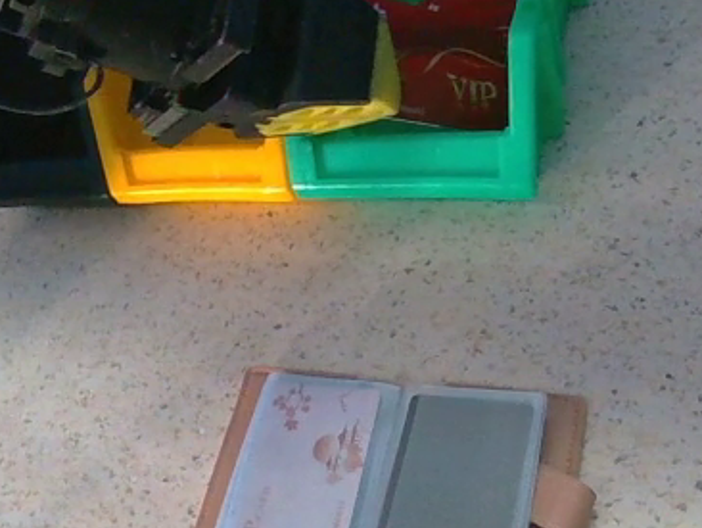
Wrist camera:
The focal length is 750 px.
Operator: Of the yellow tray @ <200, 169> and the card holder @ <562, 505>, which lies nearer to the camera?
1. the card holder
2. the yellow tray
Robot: 1.
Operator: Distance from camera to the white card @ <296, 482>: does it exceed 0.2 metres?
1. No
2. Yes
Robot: 2.
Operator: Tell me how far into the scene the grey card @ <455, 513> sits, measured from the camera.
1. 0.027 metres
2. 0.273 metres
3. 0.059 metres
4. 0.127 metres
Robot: 2.
